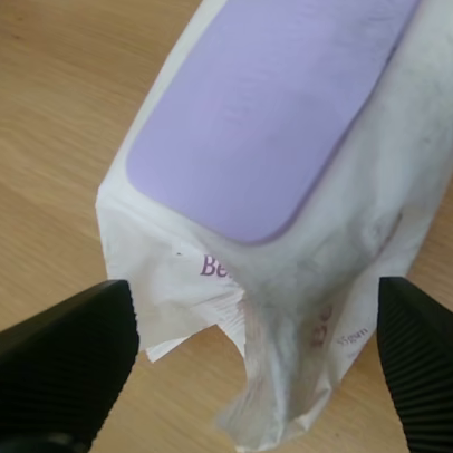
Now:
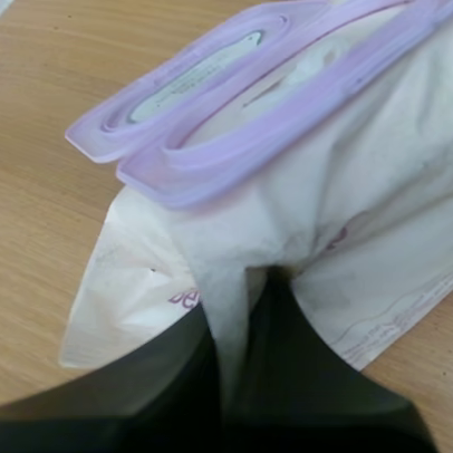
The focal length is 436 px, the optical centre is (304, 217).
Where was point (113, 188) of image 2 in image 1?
hidden
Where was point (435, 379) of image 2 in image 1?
out of view
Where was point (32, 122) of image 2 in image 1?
[97, 18]
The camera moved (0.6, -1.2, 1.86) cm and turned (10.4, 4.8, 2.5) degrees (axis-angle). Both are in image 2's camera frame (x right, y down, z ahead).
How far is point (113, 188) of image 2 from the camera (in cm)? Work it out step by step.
Same point in image 1: hidden, so can't triangulate
Estimated depth ≈ 22.9 cm
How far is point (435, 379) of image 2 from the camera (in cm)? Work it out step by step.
Same point in image 1: out of view, so can't triangulate
Estimated depth ≈ 16.0 cm
